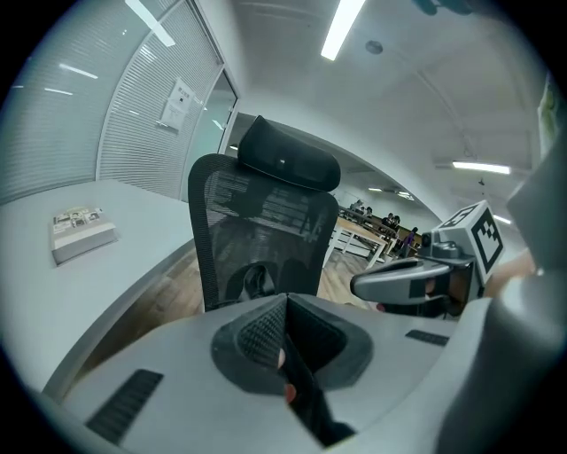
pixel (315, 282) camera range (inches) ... 20.8
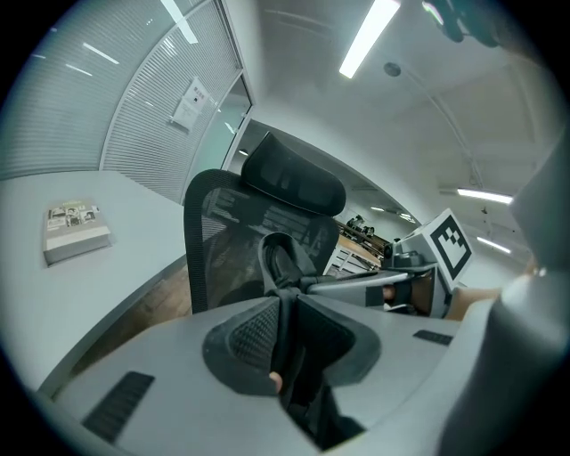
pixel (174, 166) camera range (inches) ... 46.4
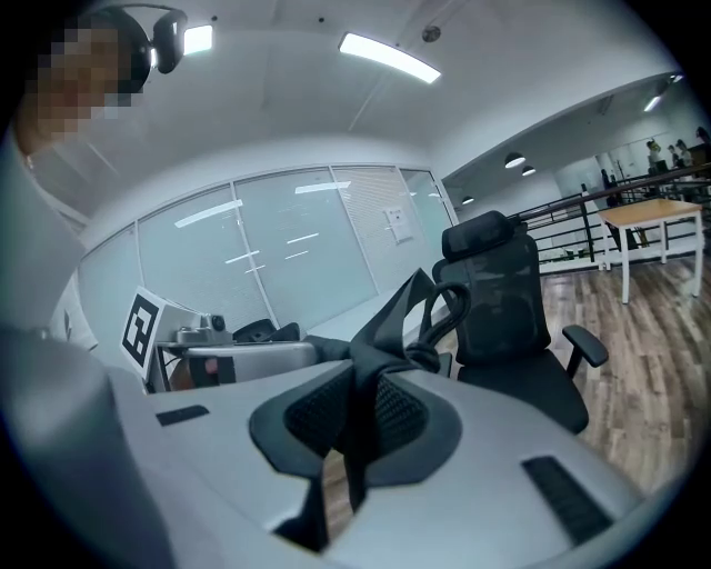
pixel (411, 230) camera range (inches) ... 88.8
